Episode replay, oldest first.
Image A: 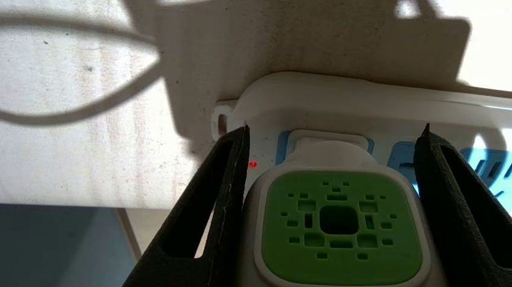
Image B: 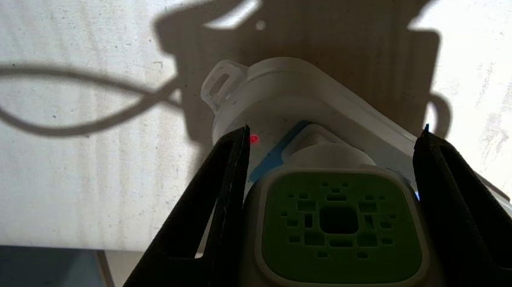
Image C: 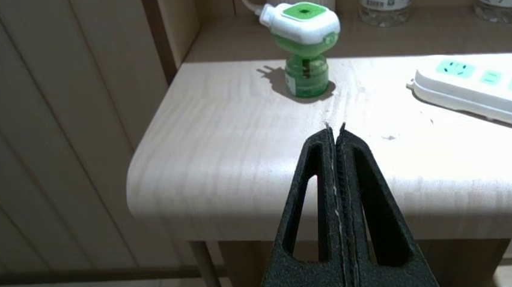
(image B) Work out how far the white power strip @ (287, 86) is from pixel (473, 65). 9.8 centimetres.
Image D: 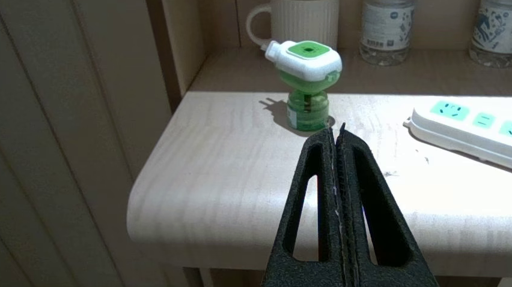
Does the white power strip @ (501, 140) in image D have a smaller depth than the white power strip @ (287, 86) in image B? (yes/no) No.
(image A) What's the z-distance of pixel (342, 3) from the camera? 13.9 centimetres.
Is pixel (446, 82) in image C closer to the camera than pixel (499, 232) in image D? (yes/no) No.
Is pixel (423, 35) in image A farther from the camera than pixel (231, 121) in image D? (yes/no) No.
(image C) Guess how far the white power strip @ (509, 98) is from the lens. 31.1 centimetres.
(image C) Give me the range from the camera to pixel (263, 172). 32.7 centimetres.
